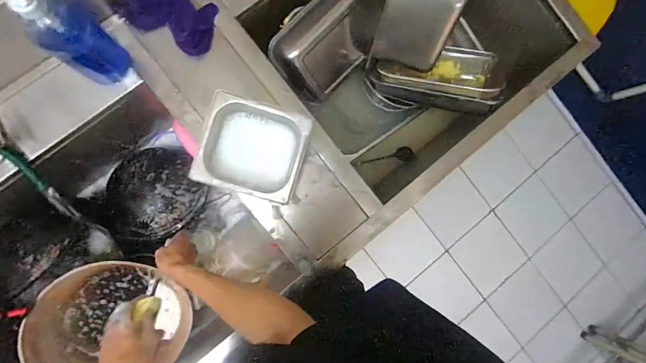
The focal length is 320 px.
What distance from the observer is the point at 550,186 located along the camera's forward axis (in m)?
1.619

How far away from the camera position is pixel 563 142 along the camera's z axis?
1664mm

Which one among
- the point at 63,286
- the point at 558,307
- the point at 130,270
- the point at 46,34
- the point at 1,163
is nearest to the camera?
the point at 46,34

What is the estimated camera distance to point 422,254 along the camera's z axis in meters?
1.433

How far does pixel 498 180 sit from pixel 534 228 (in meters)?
0.372

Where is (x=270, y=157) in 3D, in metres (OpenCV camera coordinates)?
(-0.104, -0.048, 0.634)

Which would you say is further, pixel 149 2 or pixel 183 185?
pixel 183 185

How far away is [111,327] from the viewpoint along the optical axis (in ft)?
1.477

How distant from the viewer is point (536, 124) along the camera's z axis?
5.804ft

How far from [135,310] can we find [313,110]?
53.6cm

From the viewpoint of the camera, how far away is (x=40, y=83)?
0.615 metres

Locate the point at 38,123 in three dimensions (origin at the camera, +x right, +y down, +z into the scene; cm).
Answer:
(-55.6, -11.3, 62.9)

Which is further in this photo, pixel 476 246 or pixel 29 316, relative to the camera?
pixel 476 246

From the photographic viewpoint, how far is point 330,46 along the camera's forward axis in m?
0.755

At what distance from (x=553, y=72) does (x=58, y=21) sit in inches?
37.88

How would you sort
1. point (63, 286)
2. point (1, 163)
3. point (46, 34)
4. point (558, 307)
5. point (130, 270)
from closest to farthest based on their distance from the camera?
point (46, 34) < point (1, 163) < point (63, 286) < point (130, 270) < point (558, 307)

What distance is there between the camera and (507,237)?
1.554 m

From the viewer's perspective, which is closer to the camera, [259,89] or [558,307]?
[259,89]

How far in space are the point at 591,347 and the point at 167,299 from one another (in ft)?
5.976

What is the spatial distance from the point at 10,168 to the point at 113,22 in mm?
334

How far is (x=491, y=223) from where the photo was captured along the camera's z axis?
162.2 cm

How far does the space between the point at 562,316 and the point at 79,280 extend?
1.862 m

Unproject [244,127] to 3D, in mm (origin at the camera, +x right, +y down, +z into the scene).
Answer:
(-148, -101, 603)
